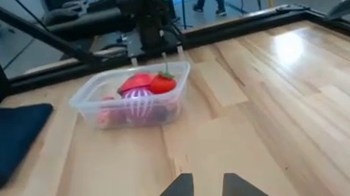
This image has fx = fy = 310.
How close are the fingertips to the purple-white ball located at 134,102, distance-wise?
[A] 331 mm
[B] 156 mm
A
